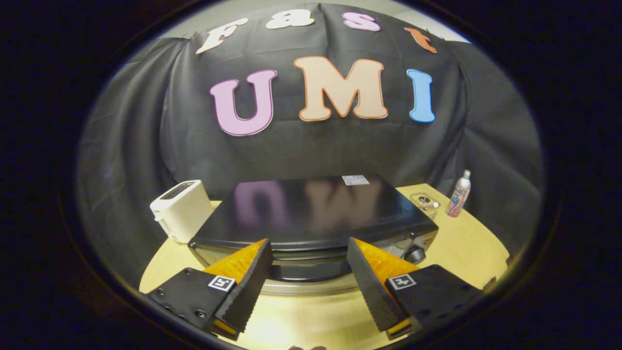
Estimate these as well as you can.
Q: Taking depth into account, what's the distance between the spot at pixel column 216, row 249 and the spot at pixel column 283, row 171? Report lengths in millimeters. No need to be exact.
A: The distance is about 504 mm.
Q: What's the range from the camera to the small white sticker at column 354, row 180? Report lengths in millimeters. No need to be exact.
A: The depth is 306 mm.
Q: Taking the round knob at column 415, row 253 as the reference, how far behind it is the white toaster at column 180, row 210 in depth? Report lengths in millimeters. No need to be exact.
A: That's about 152 mm.
Q: Can you tell me which is farther away, the spot at pixel column 353, row 212 or the spot at pixel column 216, row 249?
A: I'd go with the spot at pixel column 353, row 212.
Q: From where this photo was taken, how far away is the toaster oven at column 311, row 214? Report lengths in millimeters. No need to be exact.
A: 208 mm, roughly.
Q: How far into the scene is the spot at pixel column 389, row 173, counting from the camera? Report lengths in millimeters. No need to be exact.
A: I'd estimate 653 mm.
